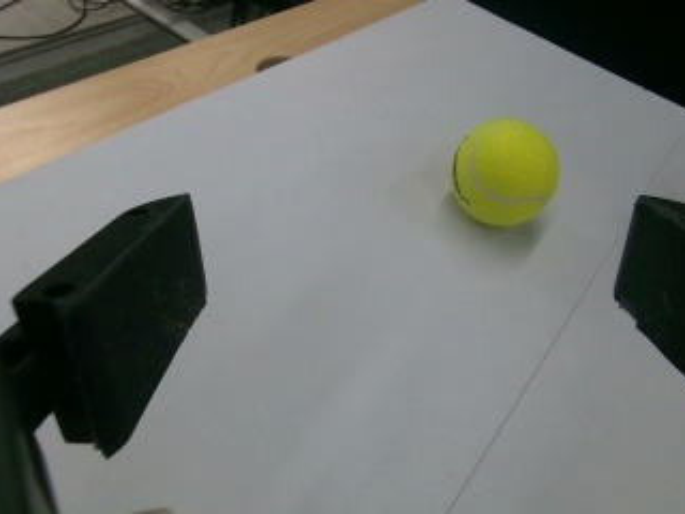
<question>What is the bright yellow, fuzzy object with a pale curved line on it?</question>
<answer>A tennis ball</answer>
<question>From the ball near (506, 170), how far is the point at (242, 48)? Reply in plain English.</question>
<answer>Best guess: 31 cm.</answer>
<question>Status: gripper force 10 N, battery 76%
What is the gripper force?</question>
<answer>10 N</answer>
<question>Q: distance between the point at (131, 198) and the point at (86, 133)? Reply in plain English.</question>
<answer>Just about 11 cm.</answer>
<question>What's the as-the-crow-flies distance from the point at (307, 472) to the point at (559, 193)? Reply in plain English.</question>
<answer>26 cm</answer>
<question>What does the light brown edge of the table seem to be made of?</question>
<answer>Wood</answer>
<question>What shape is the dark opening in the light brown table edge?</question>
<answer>It looks rounded, like an oval.</answer>
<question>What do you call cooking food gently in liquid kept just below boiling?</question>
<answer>Simmering</answer>
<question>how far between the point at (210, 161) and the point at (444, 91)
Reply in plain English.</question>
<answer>It comes to 22 cm.</answer>
